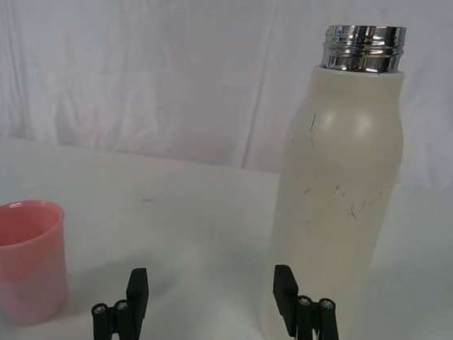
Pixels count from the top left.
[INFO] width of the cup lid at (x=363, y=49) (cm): 2.2
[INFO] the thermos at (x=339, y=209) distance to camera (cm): 17.9
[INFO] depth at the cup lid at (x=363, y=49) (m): 0.162
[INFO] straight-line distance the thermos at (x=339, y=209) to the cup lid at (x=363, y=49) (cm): 8.6
